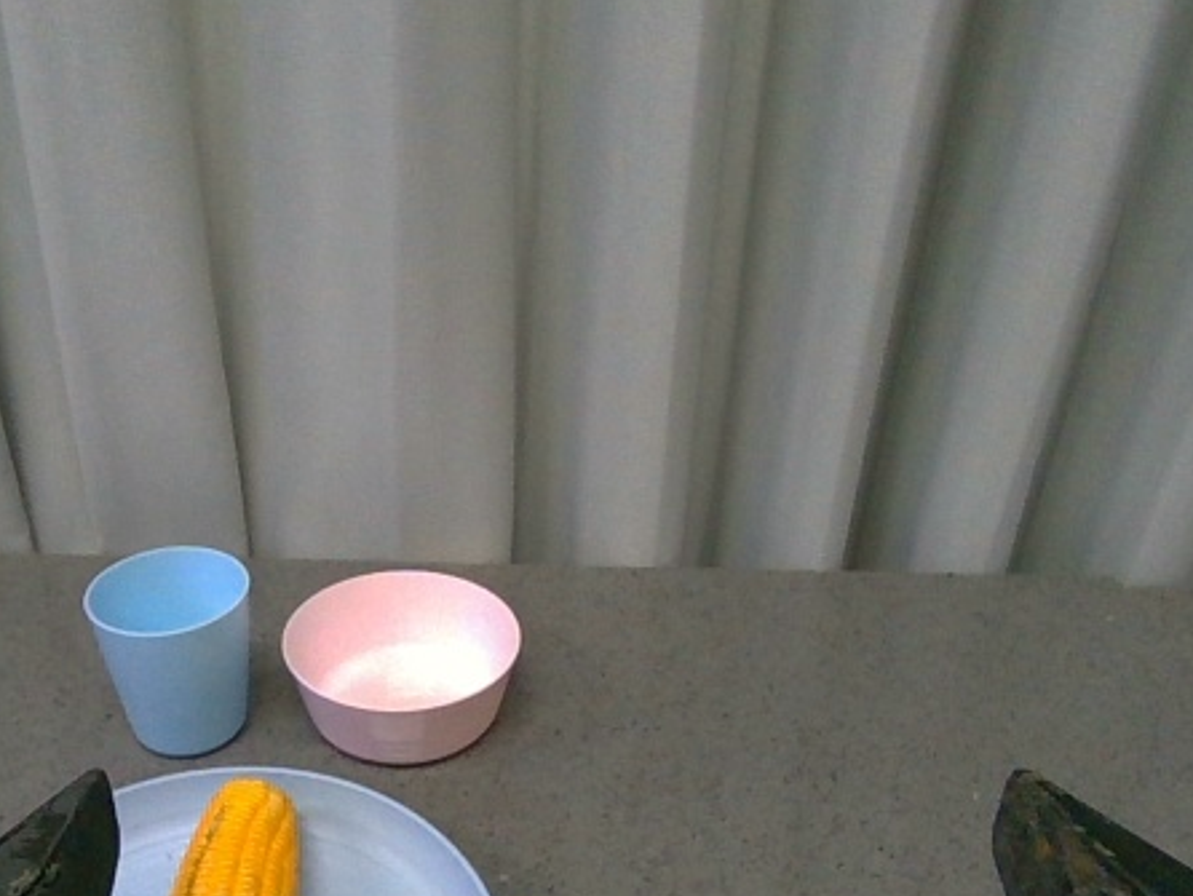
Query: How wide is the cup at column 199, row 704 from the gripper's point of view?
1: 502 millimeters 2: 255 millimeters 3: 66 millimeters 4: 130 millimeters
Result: 3: 66 millimeters
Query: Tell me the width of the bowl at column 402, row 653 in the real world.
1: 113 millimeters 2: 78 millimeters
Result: 1: 113 millimeters
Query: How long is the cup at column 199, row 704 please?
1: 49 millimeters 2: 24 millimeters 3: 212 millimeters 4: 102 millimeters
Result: 4: 102 millimeters
